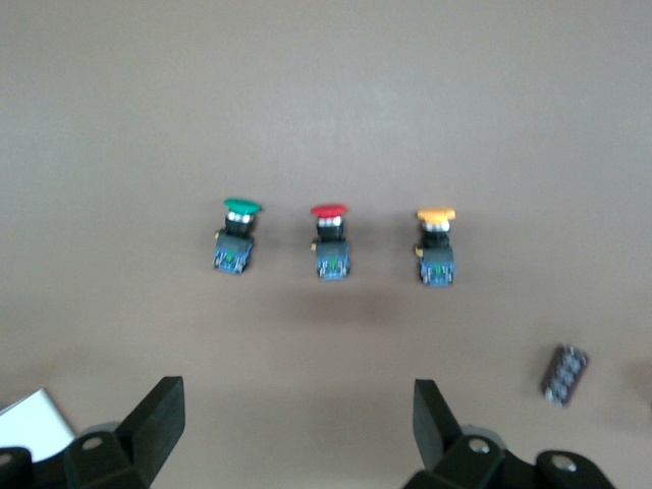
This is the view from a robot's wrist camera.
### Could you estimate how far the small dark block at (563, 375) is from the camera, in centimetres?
43.4 centimetres

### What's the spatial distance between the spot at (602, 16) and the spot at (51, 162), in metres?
0.608 metres

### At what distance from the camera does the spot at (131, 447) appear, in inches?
4.5 inches

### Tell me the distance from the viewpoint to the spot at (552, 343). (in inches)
17.8 inches

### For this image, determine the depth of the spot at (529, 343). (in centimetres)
45.4 centimetres

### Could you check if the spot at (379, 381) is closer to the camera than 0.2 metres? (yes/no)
No

